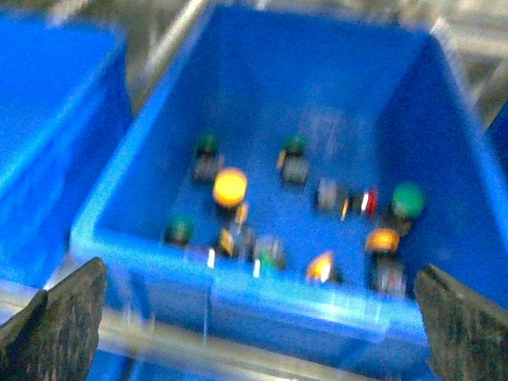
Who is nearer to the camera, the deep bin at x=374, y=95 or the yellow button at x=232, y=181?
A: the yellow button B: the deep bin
A
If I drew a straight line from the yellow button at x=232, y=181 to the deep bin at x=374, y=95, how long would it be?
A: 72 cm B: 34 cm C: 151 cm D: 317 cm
B
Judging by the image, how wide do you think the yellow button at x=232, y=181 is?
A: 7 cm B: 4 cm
B
